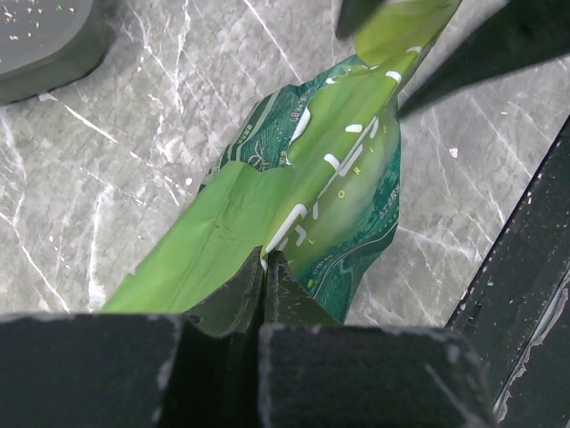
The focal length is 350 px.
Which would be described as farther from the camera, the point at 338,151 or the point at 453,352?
the point at 338,151

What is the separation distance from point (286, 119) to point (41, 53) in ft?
0.678

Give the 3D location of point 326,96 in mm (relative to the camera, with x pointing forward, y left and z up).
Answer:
(154, -19, 53)

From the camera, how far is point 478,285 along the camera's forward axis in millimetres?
301

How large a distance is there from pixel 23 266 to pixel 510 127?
18.00 inches

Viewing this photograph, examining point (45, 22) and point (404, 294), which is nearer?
point (404, 294)

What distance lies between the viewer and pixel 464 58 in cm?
12.5

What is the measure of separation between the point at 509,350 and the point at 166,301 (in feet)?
0.941

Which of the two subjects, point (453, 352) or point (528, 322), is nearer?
point (453, 352)

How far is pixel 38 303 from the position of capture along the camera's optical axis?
0.291 m

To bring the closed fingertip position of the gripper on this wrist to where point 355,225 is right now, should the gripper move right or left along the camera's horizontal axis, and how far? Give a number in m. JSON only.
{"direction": "right", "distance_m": 0.044}

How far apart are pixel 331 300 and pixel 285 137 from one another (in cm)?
9.7

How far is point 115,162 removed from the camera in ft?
1.026

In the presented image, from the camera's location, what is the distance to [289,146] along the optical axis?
0.157 metres

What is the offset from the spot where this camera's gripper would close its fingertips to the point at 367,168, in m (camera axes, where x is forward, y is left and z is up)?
(0.026, -0.048, 0.042)

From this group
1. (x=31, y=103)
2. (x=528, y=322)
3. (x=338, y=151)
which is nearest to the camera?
(x=338, y=151)

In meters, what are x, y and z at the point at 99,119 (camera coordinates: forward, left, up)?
(0.319, 0.170, 0.090)

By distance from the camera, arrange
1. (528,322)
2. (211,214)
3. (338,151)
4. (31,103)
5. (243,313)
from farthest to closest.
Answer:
(31,103) → (528,322) → (211,214) → (338,151) → (243,313)

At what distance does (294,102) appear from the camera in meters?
0.211

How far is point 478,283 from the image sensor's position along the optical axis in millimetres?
301

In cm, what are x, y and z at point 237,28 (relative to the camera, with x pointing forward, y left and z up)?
(33.7, 4.5, 18.2)

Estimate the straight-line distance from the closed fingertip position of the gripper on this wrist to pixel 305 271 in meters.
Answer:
0.033

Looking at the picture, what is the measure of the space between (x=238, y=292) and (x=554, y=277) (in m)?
0.325

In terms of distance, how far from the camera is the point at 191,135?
12.53 inches

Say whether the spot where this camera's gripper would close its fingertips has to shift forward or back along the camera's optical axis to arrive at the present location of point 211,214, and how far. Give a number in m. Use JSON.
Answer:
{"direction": "forward", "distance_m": 0.031}

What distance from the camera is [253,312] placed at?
0.084 metres

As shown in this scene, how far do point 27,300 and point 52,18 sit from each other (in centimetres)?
26.4
